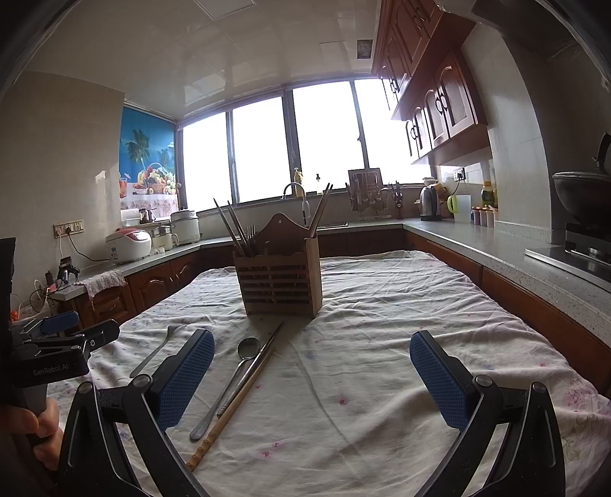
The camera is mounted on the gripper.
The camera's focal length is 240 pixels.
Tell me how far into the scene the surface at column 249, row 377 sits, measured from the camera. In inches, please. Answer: About 10.0 in.
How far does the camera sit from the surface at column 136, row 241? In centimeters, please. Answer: About 120.1 cm.
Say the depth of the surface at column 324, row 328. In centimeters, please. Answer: About 36.3 cm.
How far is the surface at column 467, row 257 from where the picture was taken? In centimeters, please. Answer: About 55.0 cm.
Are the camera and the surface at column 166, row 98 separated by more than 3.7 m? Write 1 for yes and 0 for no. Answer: 0
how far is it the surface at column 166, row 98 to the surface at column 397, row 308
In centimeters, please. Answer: About 260.7 cm.
